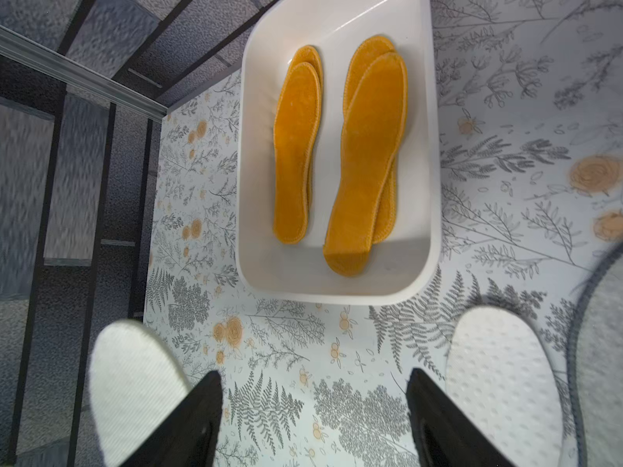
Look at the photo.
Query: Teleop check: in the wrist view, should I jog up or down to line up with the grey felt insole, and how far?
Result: 9.3 centimeters down
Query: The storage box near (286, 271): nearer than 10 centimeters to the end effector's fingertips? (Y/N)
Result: N
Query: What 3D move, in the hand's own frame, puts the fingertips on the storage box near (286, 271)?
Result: 3.8 centimeters to the left / 12.0 centimeters down / 24.8 centimeters forward
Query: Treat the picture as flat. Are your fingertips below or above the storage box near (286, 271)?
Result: below
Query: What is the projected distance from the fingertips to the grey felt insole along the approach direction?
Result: roughly 5.5 centimeters
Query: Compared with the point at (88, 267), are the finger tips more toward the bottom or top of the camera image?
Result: bottom
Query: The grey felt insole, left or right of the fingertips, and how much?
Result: 21.2 centimeters to the right
